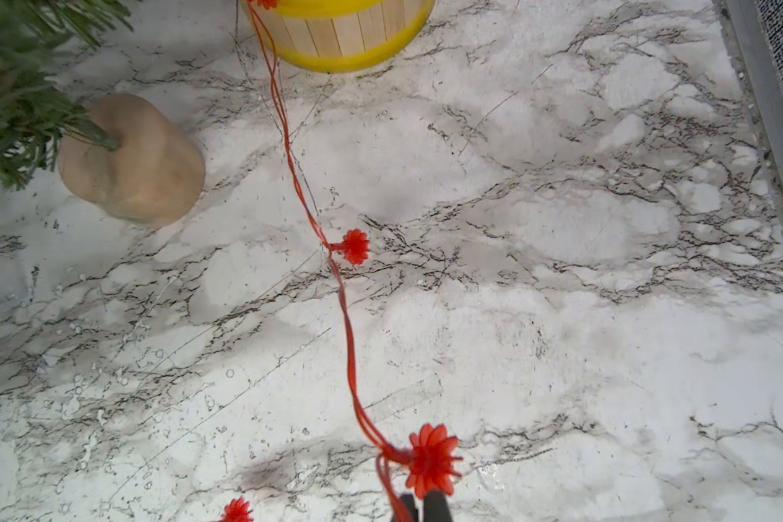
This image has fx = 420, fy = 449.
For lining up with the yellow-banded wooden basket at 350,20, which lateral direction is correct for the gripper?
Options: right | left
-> left
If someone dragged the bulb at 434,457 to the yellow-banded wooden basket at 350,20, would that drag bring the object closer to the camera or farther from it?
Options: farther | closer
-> farther
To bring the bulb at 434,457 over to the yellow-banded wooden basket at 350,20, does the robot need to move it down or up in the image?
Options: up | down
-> up
